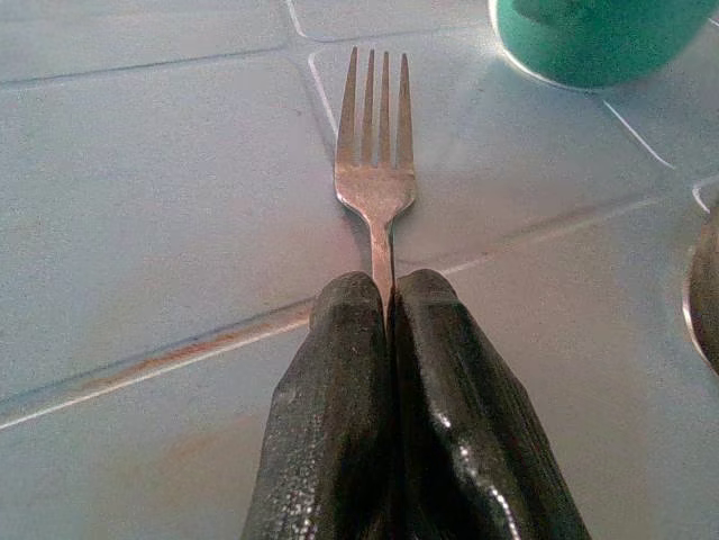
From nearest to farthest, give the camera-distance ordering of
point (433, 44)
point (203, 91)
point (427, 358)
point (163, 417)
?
1. point (427, 358)
2. point (163, 417)
3. point (203, 91)
4. point (433, 44)

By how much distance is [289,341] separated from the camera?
10.5 cm

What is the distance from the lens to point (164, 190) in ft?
0.41

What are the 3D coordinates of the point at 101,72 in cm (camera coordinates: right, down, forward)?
(-8.8, -6.5, 15.2)

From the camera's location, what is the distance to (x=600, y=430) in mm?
102

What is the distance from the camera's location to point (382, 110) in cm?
14.9

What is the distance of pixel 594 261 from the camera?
129 millimetres

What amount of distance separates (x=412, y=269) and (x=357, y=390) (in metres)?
0.06

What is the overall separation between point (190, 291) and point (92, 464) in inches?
1.61

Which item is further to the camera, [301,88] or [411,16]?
[411,16]

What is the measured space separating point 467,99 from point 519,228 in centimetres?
5.8

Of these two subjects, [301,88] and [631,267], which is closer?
[631,267]

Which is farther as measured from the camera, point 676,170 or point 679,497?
point 676,170

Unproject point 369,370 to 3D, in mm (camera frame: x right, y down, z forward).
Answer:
(1, 15, 65)

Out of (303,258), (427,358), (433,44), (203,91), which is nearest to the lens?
(427,358)

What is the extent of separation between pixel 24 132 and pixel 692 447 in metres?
0.20

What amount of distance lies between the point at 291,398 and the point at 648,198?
0.14 m

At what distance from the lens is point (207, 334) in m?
0.10

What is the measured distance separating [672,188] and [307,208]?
0.12m

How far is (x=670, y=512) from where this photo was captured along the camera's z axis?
0.09 meters

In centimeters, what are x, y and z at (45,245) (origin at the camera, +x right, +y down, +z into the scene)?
(-8.0, -0.5, 11.3)

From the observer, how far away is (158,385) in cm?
9.8

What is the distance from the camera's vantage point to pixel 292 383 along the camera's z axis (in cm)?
6.6
